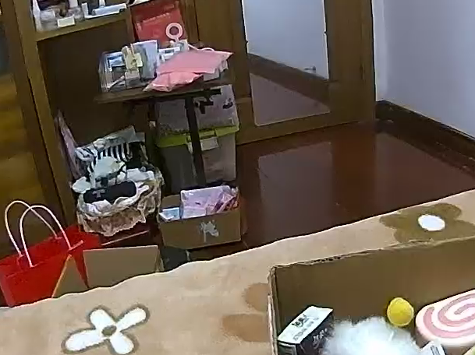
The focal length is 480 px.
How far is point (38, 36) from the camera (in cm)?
117.9
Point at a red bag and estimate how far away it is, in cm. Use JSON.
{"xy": [28, 275], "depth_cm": 90.1}
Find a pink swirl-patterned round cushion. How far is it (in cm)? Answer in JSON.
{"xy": [457, 321], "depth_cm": 35.2}
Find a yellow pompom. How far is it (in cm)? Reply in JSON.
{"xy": [401, 314], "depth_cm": 26.6}
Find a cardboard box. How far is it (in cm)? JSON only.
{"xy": [218, 229], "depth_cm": 141.0}
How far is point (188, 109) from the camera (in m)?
1.408
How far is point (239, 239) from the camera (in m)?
1.439
